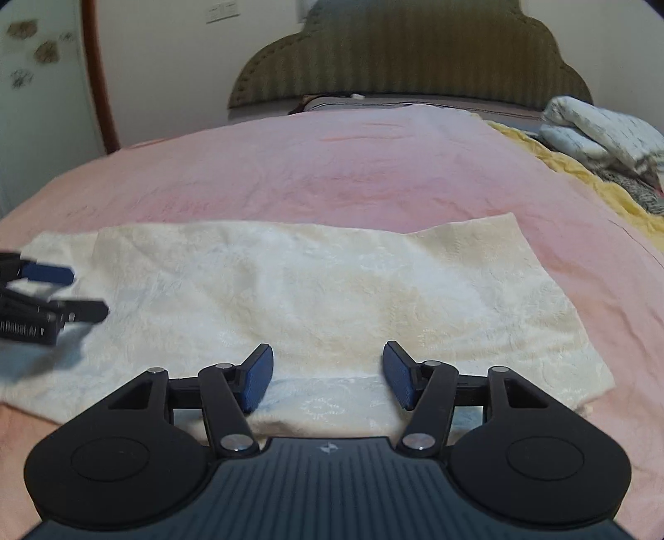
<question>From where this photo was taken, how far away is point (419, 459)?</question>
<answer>52 mm</answer>
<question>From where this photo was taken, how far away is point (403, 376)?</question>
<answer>103 mm</answer>
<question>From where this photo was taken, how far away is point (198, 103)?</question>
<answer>1252 mm</answer>
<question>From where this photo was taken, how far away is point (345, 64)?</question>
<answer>1132 mm</answer>
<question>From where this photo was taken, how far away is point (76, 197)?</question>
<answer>436 mm</answer>
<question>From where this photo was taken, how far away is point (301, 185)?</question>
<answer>324 mm</answer>
